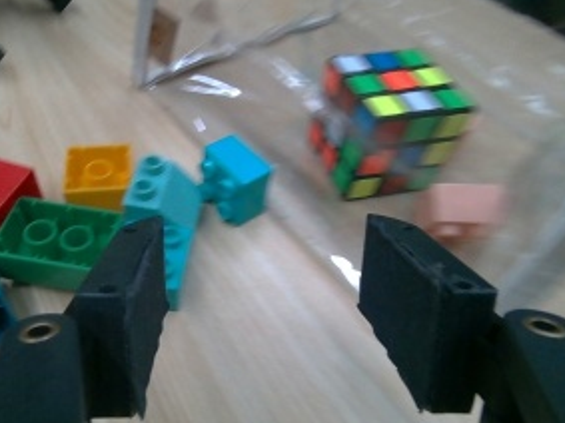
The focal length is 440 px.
distance camera the puzzle cube located at 398,100
Reply in plain English.
Somewhere near 8.2 inches.
Could a parallel gripper set to 8 inches close around the puzzle cube located at 398,100?
Yes
